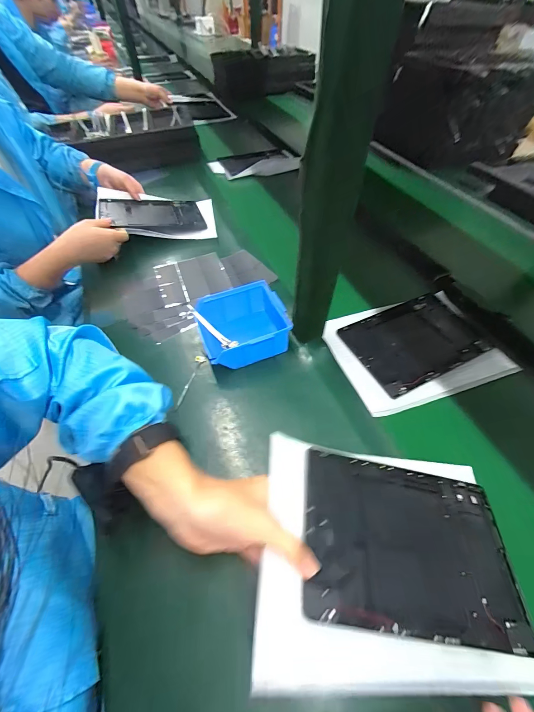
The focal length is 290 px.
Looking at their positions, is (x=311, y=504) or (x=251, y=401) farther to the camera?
(x=251, y=401)

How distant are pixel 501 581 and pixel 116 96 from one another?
70.82 inches

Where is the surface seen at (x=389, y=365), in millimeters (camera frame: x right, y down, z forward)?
(205, 16, 486)

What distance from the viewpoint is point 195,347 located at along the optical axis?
0.50 m

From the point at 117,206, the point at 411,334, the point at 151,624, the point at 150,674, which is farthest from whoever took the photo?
the point at 117,206

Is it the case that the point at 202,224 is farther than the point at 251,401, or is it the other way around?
the point at 202,224

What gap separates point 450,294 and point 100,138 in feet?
3.53

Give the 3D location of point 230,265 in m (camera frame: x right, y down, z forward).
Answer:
(-0.080, -0.198, 0.636)

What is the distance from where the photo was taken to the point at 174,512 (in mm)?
250

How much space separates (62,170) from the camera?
0.72m

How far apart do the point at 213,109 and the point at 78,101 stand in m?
0.56

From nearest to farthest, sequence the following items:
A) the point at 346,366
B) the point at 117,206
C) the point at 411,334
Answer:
the point at 346,366 < the point at 411,334 < the point at 117,206

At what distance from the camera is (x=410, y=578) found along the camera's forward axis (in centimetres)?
29.0

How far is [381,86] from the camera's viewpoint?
2.955 ft

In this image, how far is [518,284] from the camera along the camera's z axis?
717 millimetres

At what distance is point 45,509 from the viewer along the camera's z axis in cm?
28.1

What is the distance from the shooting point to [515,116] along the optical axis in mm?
967

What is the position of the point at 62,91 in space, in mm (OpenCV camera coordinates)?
(-827, -1070, 1172)

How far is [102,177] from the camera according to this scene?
28.47 inches

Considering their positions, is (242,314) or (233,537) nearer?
(233,537)

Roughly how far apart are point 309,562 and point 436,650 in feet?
0.44

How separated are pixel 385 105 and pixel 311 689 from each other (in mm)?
1365
